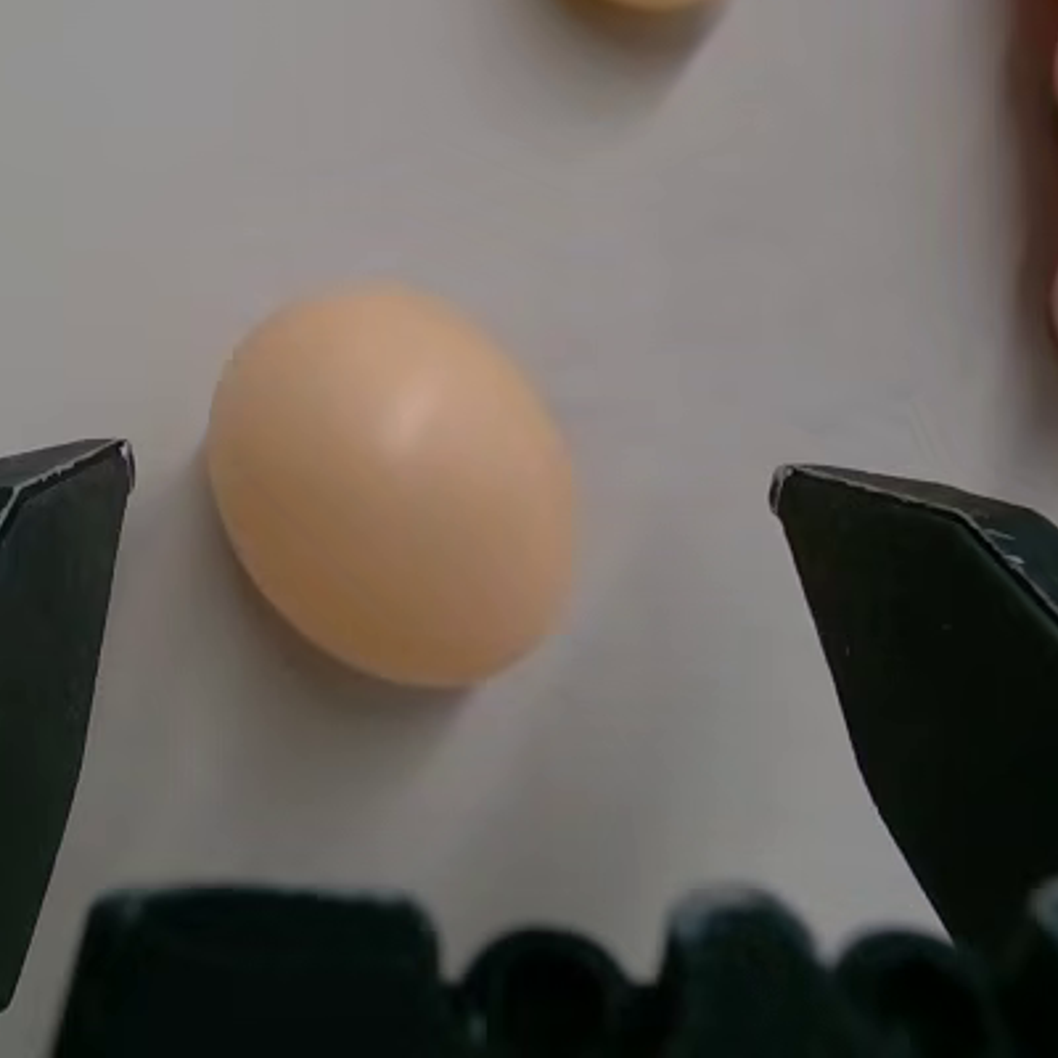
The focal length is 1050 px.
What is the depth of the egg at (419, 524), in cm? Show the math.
Physical span: about 4.3 cm
Opposite edges: (278, 312), (511, 662)
Apparent span = sqrt((511 - 278)^2 + (662 - 312)^2) = 420 px
Depth = focal length * physical span / apparent span = 1050 * 4.3 / 420 = 10.8 cm
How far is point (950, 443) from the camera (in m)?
0.147
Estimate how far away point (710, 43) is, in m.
0.156
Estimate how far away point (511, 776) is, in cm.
11.9
